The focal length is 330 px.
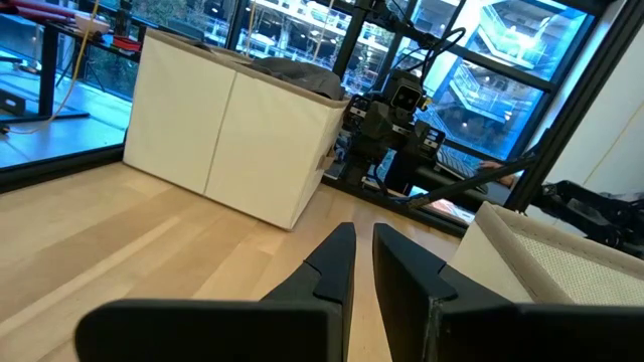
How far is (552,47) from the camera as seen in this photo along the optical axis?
10.612ft

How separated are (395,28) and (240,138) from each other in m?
1.07

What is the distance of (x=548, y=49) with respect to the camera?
3247mm

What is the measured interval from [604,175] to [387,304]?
209.3cm

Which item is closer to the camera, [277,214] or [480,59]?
[277,214]

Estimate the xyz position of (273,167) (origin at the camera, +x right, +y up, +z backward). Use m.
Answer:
(-0.075, 0.025, -0.469)

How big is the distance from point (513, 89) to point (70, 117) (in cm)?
432.4

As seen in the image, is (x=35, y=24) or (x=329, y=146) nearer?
(x=329, y=146)

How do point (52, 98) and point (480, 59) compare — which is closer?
point (52, 98)

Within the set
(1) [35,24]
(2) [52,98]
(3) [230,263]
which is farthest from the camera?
(2) [52,98]

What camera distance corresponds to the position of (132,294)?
295mm

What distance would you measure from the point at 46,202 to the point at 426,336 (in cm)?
45.2

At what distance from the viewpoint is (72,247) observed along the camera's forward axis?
31.9 cm

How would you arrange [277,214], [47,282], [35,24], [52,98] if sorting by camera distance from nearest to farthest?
[47,282]
[277,214]
[35,24]
[52,98]

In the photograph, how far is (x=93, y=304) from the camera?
10.68 inches

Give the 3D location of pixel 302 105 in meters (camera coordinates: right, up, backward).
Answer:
(-0.030, 0.106, -0.437)

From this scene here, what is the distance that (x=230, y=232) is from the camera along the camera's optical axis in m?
0.45

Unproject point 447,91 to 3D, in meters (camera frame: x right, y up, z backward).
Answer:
(1.298, 0.994, -3.447)

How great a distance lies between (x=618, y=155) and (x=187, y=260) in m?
2.06

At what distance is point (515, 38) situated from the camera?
10.716 ft

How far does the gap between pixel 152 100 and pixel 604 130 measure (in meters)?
2.02

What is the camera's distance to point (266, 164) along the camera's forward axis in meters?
0.47

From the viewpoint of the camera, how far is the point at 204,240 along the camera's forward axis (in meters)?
0.41
